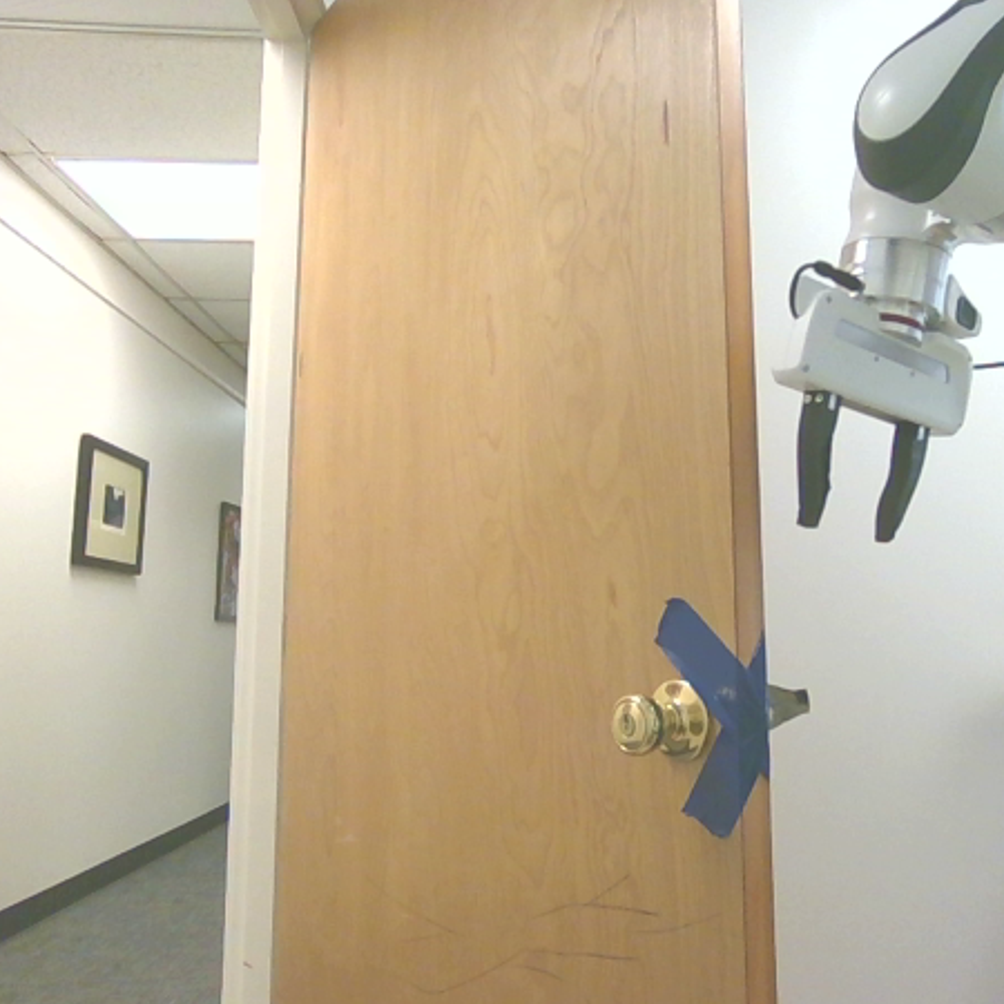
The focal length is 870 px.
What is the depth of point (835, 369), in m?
0.660
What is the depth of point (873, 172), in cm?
59.7
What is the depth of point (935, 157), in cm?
56.0
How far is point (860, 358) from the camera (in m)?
0.672
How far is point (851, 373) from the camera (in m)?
0.668
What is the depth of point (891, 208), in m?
0.675
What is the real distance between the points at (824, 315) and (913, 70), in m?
0.166
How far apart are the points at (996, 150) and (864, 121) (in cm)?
8.6
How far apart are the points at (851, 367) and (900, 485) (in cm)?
11.4
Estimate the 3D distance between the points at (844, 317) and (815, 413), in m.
0.076
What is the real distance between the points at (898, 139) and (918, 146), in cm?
1.4
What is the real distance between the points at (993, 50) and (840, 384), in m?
0.232
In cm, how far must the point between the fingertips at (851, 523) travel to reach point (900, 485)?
5.6
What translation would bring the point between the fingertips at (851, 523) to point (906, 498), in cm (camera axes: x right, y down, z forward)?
5.0, -2.0, 1.5
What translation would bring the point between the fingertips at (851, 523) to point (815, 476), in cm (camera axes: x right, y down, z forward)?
-3.6, -3.6, -3.0
